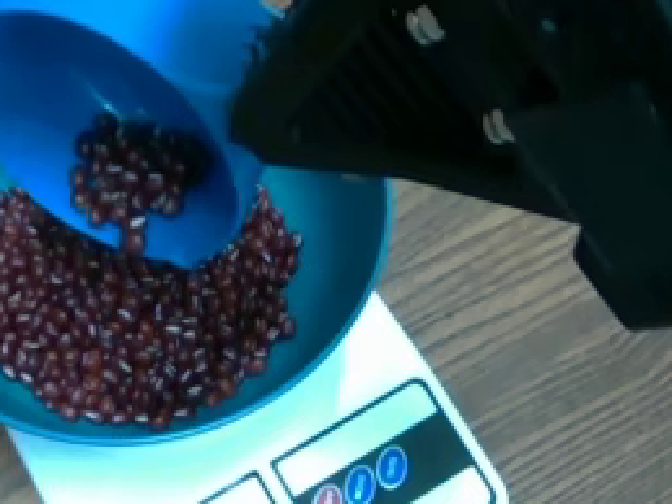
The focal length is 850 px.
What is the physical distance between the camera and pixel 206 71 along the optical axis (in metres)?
0.188

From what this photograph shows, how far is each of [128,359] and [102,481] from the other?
50 mm

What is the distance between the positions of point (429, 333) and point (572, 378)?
0.197 feet

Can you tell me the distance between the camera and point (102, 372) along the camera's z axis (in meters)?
0.282

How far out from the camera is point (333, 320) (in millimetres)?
278

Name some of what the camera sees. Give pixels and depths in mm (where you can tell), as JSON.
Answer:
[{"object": "scoop", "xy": [66, 48]}, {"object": "white scale", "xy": [403, 479], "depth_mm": 317}]

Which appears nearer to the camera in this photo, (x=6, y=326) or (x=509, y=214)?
(x=6, y=326)

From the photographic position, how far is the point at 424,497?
31.6cm

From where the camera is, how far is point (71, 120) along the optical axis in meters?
0.235

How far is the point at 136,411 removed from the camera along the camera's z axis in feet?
0.924

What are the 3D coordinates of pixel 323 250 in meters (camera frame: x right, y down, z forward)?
(-0.006, 0.000, 0.315)

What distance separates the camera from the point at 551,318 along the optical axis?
1.228ft

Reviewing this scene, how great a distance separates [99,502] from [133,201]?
0.126 meters

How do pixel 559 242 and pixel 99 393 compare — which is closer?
pixel 99 393

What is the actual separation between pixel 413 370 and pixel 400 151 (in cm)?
18.5

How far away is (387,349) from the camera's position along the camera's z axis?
336mm

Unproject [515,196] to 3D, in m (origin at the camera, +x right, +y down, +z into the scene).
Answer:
(0.029, -0.009, 0.150)
